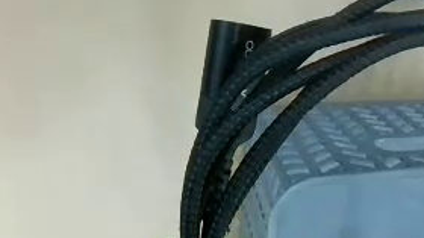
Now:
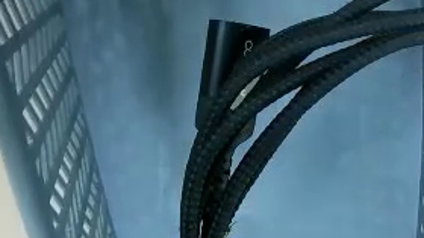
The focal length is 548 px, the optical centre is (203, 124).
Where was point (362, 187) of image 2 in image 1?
out of view
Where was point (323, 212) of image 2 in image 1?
out of view
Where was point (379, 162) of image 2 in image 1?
out of view
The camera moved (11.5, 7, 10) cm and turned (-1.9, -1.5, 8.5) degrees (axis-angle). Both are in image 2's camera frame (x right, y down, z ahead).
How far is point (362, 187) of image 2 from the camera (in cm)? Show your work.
Same point in image 1: out of view, so can't triangulate
Depth ≈ 34.2 cm
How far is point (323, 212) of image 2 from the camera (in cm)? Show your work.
Same point in image 1: out of view, so can't triangulate
Depth ≈ 34.6 cm
